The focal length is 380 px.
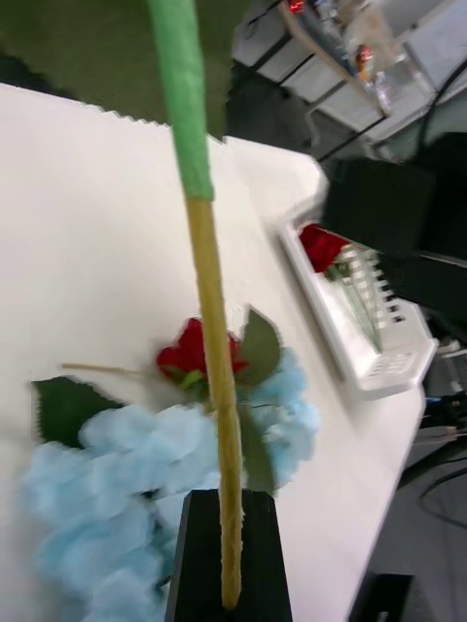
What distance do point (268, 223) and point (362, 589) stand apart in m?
1.846

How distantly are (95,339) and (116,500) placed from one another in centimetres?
14.8

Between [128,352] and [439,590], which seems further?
[439,590]

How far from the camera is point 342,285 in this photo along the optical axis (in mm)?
799

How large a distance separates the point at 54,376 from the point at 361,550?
505mm

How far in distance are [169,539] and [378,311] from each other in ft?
2.354

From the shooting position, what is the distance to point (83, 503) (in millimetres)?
266

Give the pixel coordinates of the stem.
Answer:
[208, 321]

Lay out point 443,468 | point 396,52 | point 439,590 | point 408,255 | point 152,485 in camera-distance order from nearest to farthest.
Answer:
point 408,255 → point 152,485 → point 439,590 → point 396,52 → point 443,468

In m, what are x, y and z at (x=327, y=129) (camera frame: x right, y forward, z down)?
(0.962, 3.802, -1.825)

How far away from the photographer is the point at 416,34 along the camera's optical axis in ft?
10.064

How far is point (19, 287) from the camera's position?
32.1cm

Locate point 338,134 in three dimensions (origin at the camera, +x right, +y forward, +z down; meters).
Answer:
(1.138, 4.047, -1.890)

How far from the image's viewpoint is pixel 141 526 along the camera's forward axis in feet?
0.852

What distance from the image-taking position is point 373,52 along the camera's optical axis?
238.5 cm

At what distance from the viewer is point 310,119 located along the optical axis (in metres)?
3.494

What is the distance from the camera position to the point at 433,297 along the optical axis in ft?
0.477
